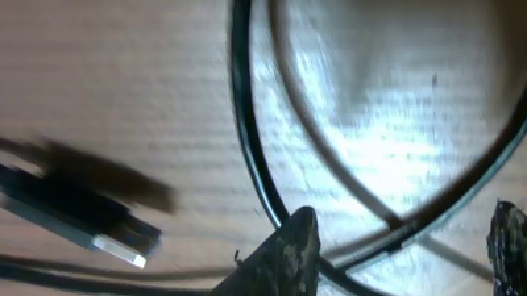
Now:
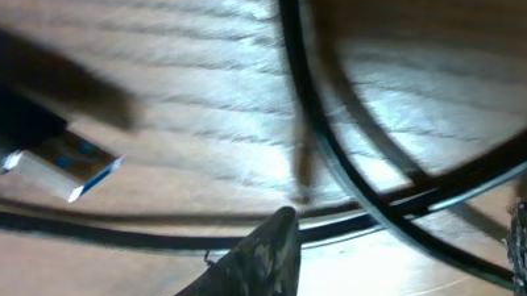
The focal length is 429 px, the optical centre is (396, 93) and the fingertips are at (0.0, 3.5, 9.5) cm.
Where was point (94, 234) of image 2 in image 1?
[148, 292]
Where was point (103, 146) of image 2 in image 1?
[153, 225]
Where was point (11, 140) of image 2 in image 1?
[94, 226]
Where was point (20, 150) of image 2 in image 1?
[98, 233]
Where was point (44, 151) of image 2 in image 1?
[114, 233]
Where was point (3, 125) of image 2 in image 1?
[88, 216]
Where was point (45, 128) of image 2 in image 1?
[115, 216]
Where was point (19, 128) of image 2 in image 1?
[98, 217]
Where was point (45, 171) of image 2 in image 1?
[115, 247]
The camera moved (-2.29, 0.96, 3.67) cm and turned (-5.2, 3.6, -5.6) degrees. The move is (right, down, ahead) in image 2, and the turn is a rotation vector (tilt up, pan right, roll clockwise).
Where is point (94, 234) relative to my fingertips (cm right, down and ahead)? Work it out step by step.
Match in image 1: (148, 292)
Lens distortion: small, but the point shifts too little to triangulate reliably
Estimated depth ≈ 11.1 cm
Right of the camera = (x - centre x) * depth / focal length = (94 - 396) * 11.1 / 429 = -7.8 cm
Down from the camera = (y - centre y) * depth / focal length = (234 - 93) * 11.1 / 429 = 3.6 cm
From the fingertips = (right, down, depth) - fingertips = (-7.8, 3.6, 11.1) - (0.0, 3.5, 9.5) = (-7.8, 0.1, 1.6) cm
Between the fingers? no
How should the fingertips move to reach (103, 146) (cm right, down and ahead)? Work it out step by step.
Match in image 1: (153, 225)
Lens distortion: small
Without the rotation = (153, 225) rotated by (5.2, -3.6, 5.6) degrees = (112, 162)
Disparity in y = 162 - 146 = 16 px
Pixels from centre = 162 - 93 = 69 px
Depth = (focal length * move down - pixels from centre * move ahead) / disparity = (429 * 0.96 - 69 * 3.67) / 16 = (411.84 - 253.23) / 16 = 158.61 / 16 = 9.9 cm
Right of the camera = (x - centre x) * depth / focal length = (103 - 396) * 9.9 / 429 = -6.8 cm
Down from the camera = (y - centre y) * depth / focal length = (146 - 93) * 9.9 / 429 = 1.2 cm
From the fingertips = (right, down, depth) - fingertips = (-6.8, 1.2, 9.9) - (0.0, 3.5, 9.5) = (-6.8, -2.3, 0.4) cm
Between the fingers? no
